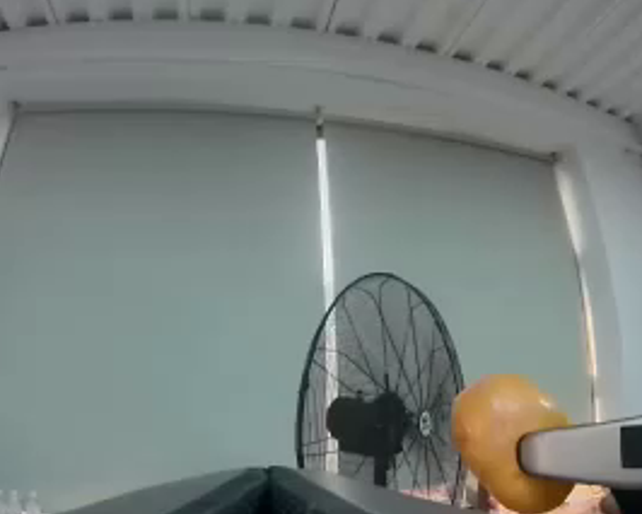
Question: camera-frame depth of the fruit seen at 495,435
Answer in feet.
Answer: 0.6

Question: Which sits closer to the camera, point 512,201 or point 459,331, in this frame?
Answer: point 459,331

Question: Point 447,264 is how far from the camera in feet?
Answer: 6.9

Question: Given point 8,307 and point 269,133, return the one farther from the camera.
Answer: point 269,133

